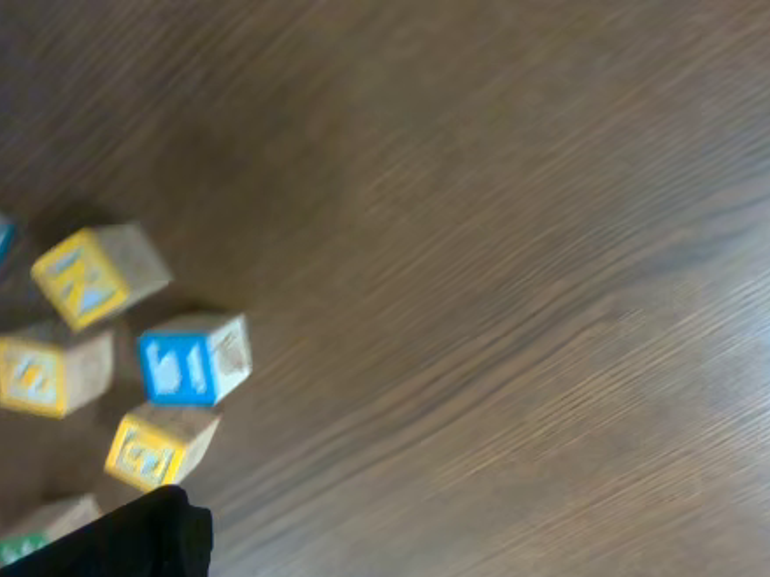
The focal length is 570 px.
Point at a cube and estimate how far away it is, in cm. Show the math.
Pixel: (53, 365)
Opposite edges: (53, 321), (53, 416)
Apparent size = 416 − 321 = 95 px
Real size ≈ 4.2 cm
Distance = focal length × real size ÷ apparent size = 570 × 4.2 ÷ 95 = 25.2 cm
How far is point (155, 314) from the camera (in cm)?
26.0
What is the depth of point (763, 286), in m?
0.234
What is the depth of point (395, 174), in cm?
23.4
